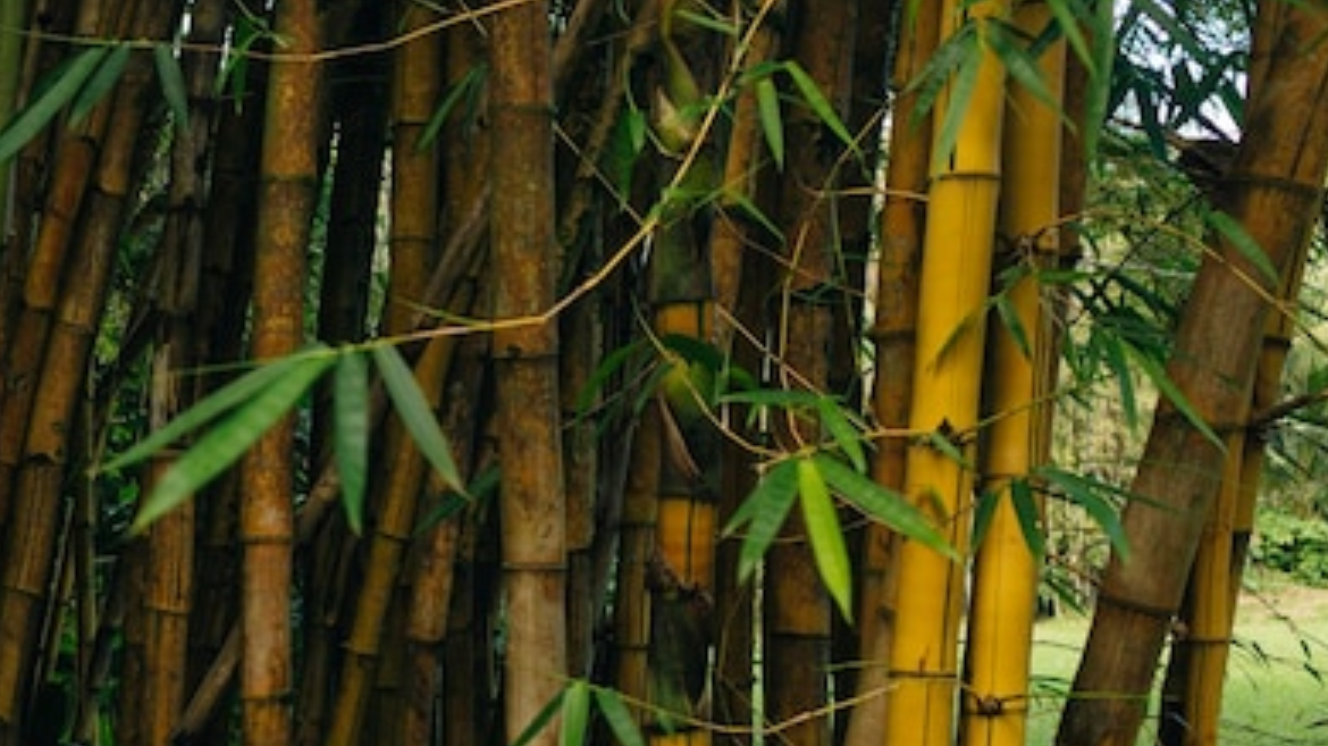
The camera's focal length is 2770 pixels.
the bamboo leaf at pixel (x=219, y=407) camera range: 264 centimeters
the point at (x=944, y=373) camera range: 323 centimeters
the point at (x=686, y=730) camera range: 336 centimeters
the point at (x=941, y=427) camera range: 324 centimeters
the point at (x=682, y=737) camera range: 336 centimeters
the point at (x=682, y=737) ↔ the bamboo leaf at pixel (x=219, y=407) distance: 97 centimeters
